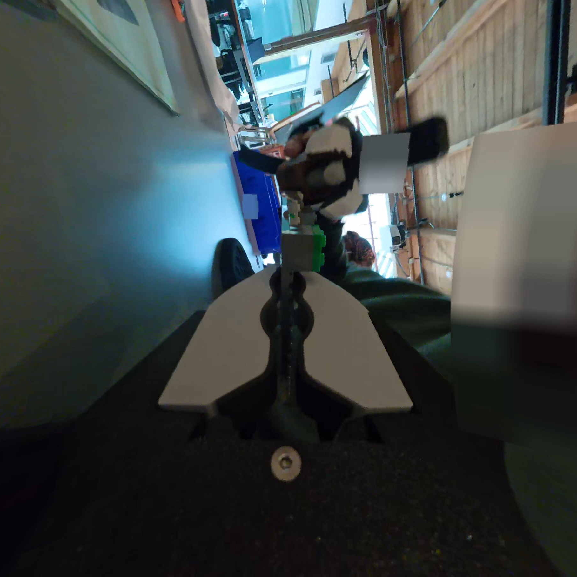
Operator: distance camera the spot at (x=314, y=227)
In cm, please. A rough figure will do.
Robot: 11 centimetres, roughly.
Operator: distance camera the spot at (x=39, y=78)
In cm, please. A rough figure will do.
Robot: 12 centimetres, roughly.
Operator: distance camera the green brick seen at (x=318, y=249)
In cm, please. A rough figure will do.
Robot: 10 centimetres, roughly.
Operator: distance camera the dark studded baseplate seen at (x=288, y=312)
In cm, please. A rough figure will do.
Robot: 12 centimetres, roughly.
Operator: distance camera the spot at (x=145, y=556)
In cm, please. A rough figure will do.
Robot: 4 centimetres, roughly.
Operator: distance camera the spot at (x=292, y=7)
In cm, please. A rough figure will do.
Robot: 474 centimetres, roughly.
